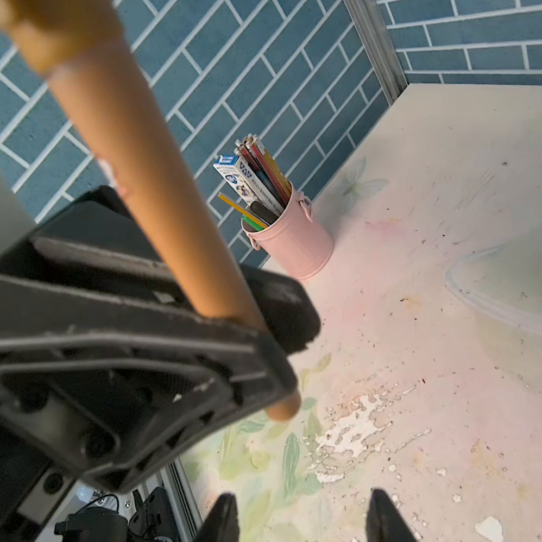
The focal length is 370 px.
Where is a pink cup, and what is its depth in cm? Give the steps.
Pixel: (295, 240)
Edges: (268, 252), (318, 223)
Span in pixels = sqrt((318 - 268)^2 + (252 - 223)^2) = 58 px
Physical span: about 8.3 cm
Depth = focal length * physical span / span in pixels = 370 * 8.3 / 58 = 52.9 cm
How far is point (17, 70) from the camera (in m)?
0.432
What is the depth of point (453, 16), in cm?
51.9
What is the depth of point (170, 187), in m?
0.056
